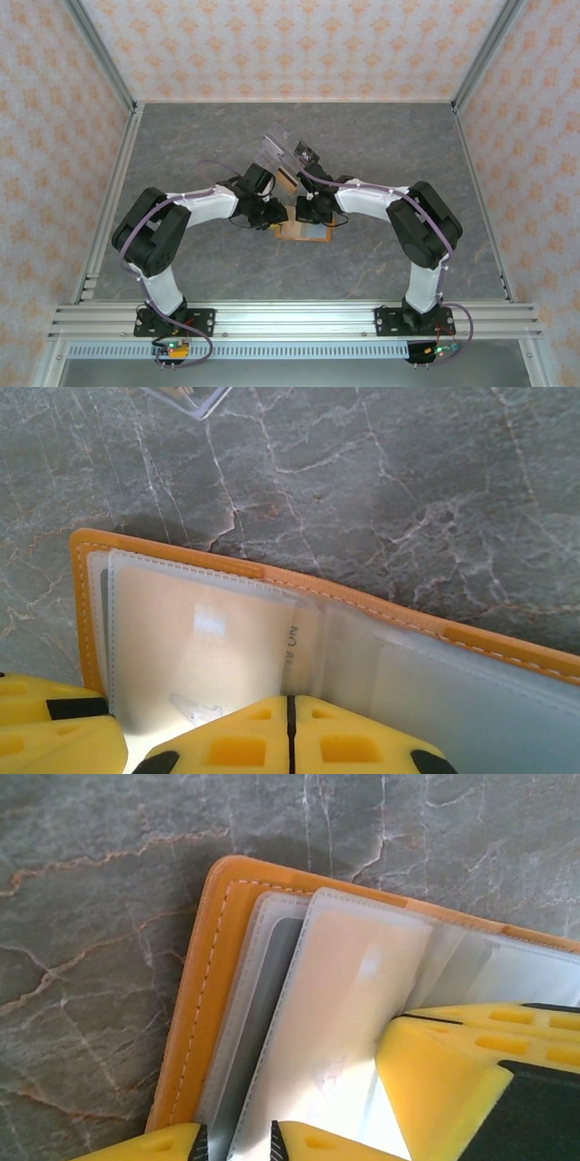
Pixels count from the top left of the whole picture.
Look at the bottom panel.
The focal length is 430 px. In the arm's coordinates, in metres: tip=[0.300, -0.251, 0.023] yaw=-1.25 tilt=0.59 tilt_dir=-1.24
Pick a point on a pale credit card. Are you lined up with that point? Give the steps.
Pale credit card: pixel (353, 991)
Spot straight below the gripper: (225, 1126)
Gap right in the image: about 0.037 m
Gap up in the image: about 0.025 m
Image right, in the arm's axes = (cos(yaw), sin(yaw)) = (cos(-1.25), sin(-1.25)) = (0.315, -0.949)
Image up, in the arm's axes = (-sin(yaw), cos(yaw)) = (0.949, 0.315)
Move = gap right * image right + gap up * image up = 0.037 * (0.315, -0.949) + 0.025 * (0.949, 0.315) = (0.035, -0.027) m
Goal = tip + move = (0.300, -0.251) + (0.035, -0.027) = (0.335, -0.278) m
Distance to move = sqrt(0.035^2 + (-0.027)^2) = 0.044 m
Lined up (within 0.02 m)? 0.044 >= 0.02, so no
